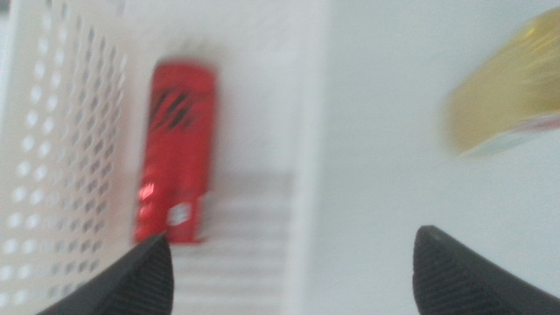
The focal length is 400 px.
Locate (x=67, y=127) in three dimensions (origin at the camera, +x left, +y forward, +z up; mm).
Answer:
(139, 261, 20)

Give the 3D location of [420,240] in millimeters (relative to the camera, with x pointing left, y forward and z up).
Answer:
(-40, 114, -24)

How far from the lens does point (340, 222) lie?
0.338 metres

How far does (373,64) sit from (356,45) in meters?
0.023

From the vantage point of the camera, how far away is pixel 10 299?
8.56 inches

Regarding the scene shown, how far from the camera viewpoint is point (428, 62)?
36.2 cm

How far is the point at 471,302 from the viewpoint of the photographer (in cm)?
8.8

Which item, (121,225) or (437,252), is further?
(121,225)

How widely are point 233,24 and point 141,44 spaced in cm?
7.9

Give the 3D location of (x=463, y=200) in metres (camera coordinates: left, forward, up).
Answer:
(-0.157, 0.340, -0.037)

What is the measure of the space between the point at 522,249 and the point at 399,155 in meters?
0.127

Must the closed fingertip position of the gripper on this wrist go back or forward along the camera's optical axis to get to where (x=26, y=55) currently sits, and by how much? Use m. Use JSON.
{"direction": "forward", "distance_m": 0.101}

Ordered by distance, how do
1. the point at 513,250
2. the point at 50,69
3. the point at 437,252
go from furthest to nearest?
the point at 513,250 > the point at 50,69 > the point at 437,252

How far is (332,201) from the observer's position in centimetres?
34.0

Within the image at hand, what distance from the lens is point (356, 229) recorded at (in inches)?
13.31

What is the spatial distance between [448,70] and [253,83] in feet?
0.580

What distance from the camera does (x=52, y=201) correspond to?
0.825ft

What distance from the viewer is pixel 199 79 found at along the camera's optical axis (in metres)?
0.297

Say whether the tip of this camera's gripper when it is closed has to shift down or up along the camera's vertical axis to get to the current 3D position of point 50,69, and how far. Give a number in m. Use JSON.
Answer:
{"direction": "up", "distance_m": 0.084}

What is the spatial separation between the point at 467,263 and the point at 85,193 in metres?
0.265

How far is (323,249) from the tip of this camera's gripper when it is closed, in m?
0.219

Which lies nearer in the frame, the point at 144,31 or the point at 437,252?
the point at 437,252

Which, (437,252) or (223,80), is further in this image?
(223,80)

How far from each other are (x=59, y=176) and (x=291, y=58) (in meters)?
0.206

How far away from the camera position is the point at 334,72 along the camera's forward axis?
1.180ft

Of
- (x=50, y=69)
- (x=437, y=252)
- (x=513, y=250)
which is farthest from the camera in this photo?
(x=513, y=250)

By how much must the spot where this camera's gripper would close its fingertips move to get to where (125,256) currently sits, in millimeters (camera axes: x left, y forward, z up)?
(43, -18, 6)
